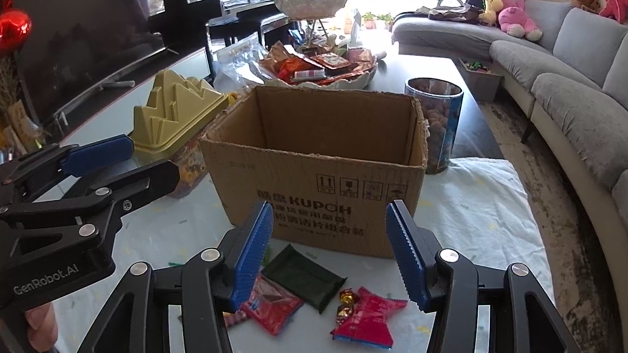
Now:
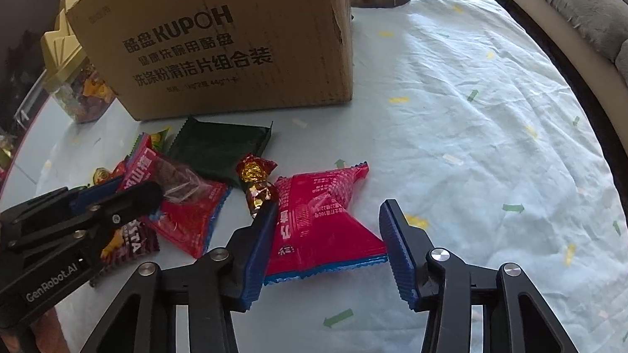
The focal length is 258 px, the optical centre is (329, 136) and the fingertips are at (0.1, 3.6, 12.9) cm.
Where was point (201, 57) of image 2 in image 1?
[318, 221]
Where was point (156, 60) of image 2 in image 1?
[281, 209]
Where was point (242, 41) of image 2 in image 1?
[351, 223]
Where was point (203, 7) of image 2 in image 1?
[334, 202]
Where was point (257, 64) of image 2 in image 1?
[354, 234]
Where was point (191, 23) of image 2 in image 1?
[321, 206]
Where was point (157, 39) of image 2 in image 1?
[289, 202]
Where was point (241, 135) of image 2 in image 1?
[326, 276]
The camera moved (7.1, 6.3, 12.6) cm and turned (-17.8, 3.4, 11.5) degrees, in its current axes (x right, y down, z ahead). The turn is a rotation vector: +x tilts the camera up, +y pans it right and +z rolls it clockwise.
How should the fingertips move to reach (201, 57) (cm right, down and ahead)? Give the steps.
Match in image 1: (318, 221)
Lens distortion: too large to triangulate
Estimated depth ≈ 15.7 cm
Right of the camera ≈ -8.8 cm
Down from the camera ≈ -5.4 cm
Offset = (right, down, depth) - fingertips = (-8.8, -5.4, 15.7) - (0.1, 3.6, 12.9) = (-8.9, -9.0, 2.8) cm
Between the fingers? no
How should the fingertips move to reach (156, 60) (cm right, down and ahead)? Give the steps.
Match in image 1: (281, 209)
Lens distortion: too large to triangulate
Estimated depth ≈ 15.8 cm
Right of the camera ≈ -13.2 cm
Down from the camera ≈ -5.8 cm
Offset = (right, down, depth) - fingertips = (-13.2, -5.8, 15.8) - (0.1, 3.6, 12.9) = (-13.3, -9.4, 2.9) cm
Between the fingers? no
